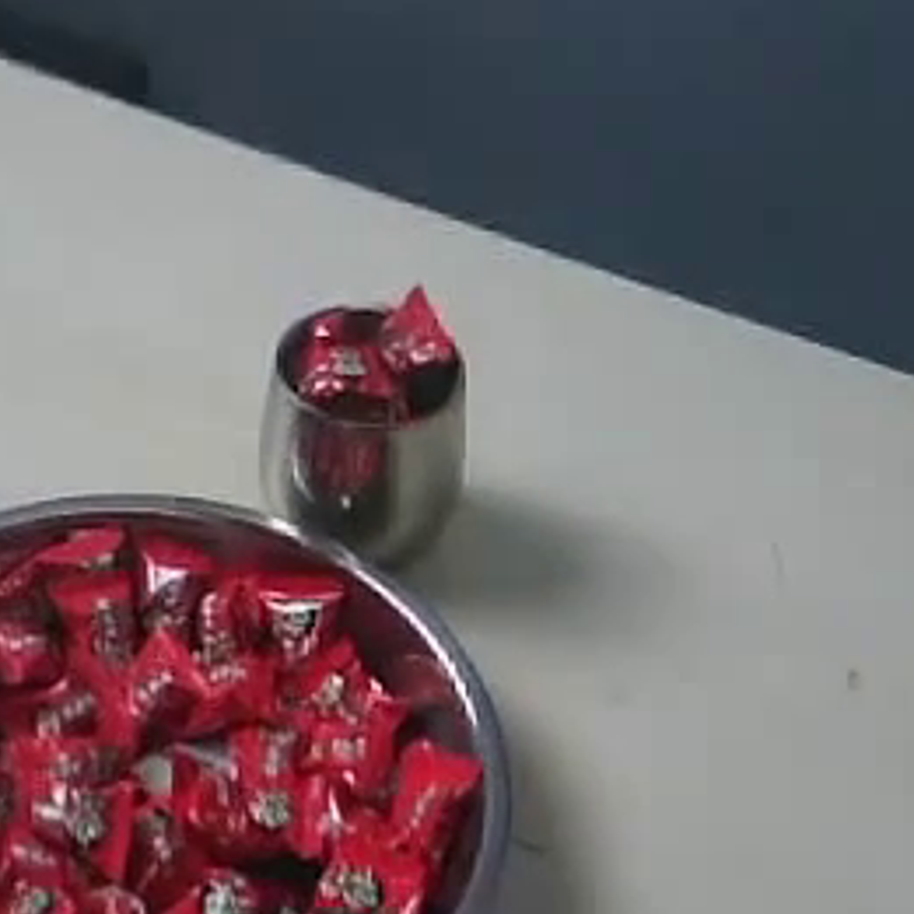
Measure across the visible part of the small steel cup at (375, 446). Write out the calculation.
Real size: about 7.3 cm
Opposite edges: (267, 405), (460, 480)
Size in pixels = sqrt((460 - 267)^2 + (480 - 405)^2) = 207 px
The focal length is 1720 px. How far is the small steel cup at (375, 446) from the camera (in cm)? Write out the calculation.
Distance from the camera = focal length * real size / size in pixels = 1720 * 7.3 / 207 = 60.7 cm
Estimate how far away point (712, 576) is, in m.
0.634
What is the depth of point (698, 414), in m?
0.696
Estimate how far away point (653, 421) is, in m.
0.692
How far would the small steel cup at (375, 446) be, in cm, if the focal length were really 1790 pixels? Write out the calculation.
Distance from the camera = focal length * real size / size in pixels = 1790 * 7.3 / 207 = 63.1 cm
